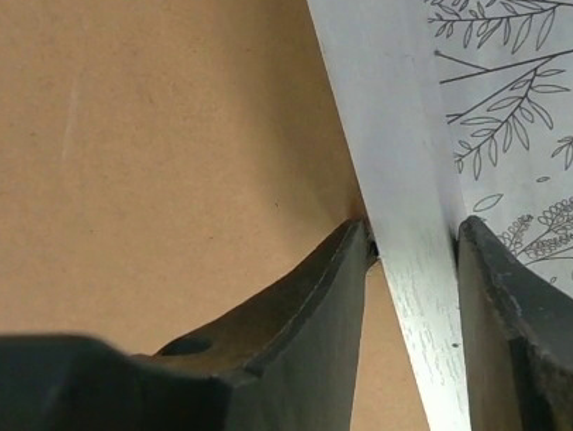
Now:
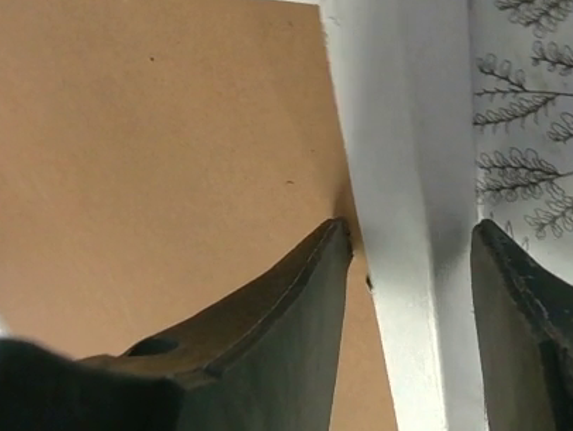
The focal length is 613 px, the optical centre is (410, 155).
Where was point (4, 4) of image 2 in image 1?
out of view
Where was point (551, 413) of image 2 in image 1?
on the gripper
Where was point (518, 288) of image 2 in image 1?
on the gripper
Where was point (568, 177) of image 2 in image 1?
out of view
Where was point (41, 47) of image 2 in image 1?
out of view
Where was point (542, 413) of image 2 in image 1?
on the gripper
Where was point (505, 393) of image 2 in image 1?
on the gripper
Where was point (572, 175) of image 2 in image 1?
out of view
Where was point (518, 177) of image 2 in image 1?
out of view
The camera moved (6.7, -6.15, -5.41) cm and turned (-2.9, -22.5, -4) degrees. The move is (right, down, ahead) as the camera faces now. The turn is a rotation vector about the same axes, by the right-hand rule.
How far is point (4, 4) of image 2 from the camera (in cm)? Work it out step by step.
In image 1: out of view, so can't triangulate
Depth by eye: about 17.6 cm
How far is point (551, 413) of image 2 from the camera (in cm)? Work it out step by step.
In image 1: it moves with the camera, so can't triangulate
Depth by eye: about 6.3 cm
